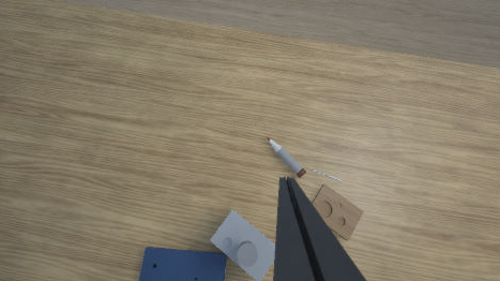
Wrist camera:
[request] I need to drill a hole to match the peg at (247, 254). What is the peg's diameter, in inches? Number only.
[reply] 1.0
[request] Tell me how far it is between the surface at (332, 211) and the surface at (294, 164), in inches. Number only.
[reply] 3.9
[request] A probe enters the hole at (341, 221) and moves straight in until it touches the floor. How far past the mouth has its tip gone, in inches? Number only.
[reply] 0.2
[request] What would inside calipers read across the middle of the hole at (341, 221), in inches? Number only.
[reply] 0.6
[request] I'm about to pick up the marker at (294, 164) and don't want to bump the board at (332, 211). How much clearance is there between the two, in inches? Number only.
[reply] 1.4
